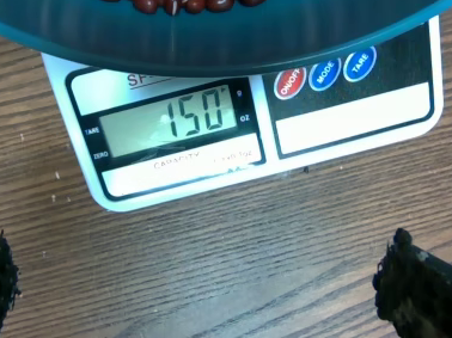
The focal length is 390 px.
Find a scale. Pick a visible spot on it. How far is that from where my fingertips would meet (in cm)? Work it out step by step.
Where the fingertips would meet: pixel (202, 261), depth ≈ 9.5 cm
Scale: pixel (176, 136), depth ≈ 15.8 cm
Ahead = object depth − fingertip depth = 15.8 − 9.5 = 6.3 cm
Right of the fingertips ≈ -1.1 cm
Down from the fingertips ≈ -2.9 cm
Distance = √(ahead² + right² + down²) = √(6.3² + (-1.1)² + (-2.9)²) = 7.0 cm
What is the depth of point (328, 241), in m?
0.186
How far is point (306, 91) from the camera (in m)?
0.156
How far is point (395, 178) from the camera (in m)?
0.183
